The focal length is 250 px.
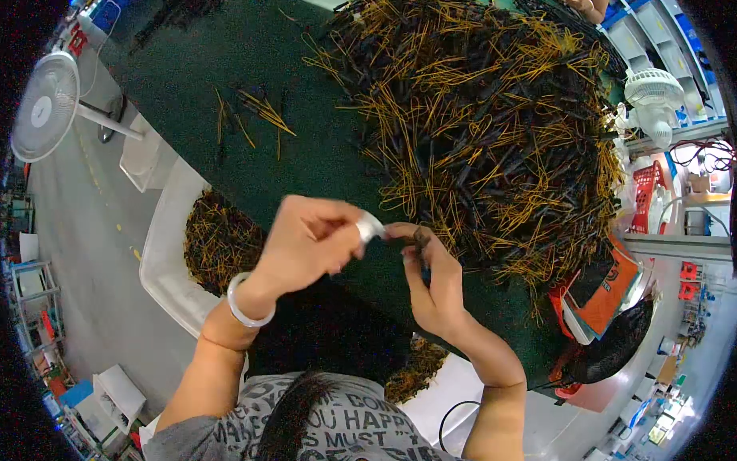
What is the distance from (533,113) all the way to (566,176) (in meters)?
0.09

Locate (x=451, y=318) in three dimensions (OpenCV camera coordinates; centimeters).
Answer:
(8.7, 9.4, 23.9)

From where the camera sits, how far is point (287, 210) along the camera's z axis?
20.1cm

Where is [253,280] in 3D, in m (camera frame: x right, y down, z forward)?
(-0.112, 0.048, 0.215)

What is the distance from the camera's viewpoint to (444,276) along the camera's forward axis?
0.747 feet

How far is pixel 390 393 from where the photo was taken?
1092 millimetres

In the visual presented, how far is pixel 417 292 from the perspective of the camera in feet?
0.79

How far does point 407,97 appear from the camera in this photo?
30.9 centimetres

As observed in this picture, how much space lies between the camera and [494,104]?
0.773 feet

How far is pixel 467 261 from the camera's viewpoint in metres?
0.35

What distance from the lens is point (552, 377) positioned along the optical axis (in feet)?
1.14

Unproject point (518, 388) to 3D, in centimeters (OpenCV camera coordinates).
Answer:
(22.5, 24.4, 26.1)

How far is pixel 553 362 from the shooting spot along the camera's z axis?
0.35 m
